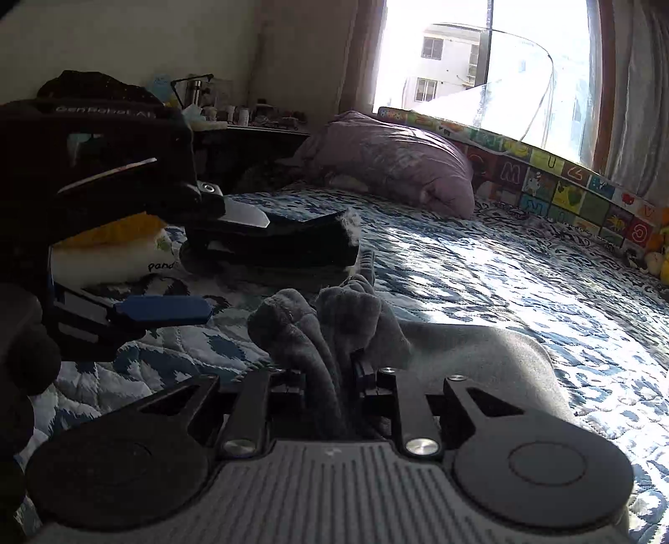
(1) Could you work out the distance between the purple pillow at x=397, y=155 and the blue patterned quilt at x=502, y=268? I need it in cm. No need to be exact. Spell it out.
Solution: Sixty-one centimetres
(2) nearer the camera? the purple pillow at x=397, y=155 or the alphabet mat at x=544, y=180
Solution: The purple pillow
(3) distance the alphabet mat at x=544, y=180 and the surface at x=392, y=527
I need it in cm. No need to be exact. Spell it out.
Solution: One hundred seventy-two centimetres
